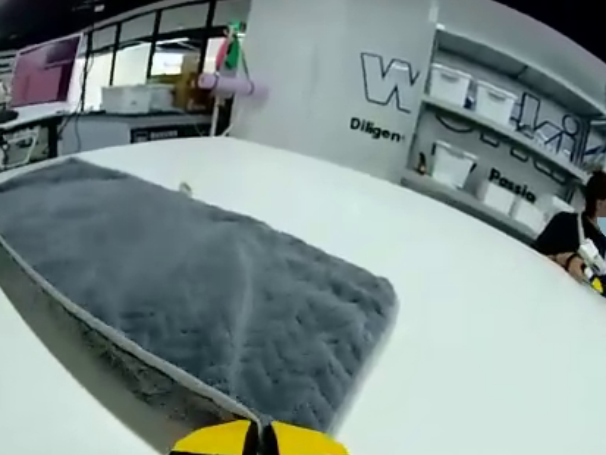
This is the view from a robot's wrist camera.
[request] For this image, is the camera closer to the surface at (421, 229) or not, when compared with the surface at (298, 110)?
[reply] Yes
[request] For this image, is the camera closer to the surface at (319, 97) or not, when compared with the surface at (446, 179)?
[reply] No
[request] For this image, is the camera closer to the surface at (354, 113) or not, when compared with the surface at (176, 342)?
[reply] No
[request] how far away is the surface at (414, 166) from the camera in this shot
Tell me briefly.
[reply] The estimated depth of the surface at (414, 166) from the camera is 2.50 meters.
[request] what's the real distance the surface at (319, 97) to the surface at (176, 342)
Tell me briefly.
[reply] Straight-line distance, the surface at (319, 97) to the surface at (176, 342): 2.80 meters.
